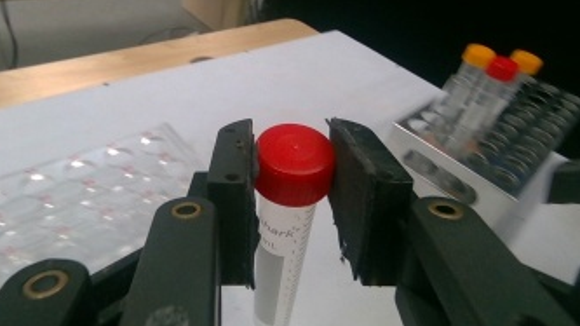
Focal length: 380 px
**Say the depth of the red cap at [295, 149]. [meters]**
0.102 meters

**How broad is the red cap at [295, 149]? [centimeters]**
1.9 centimeters

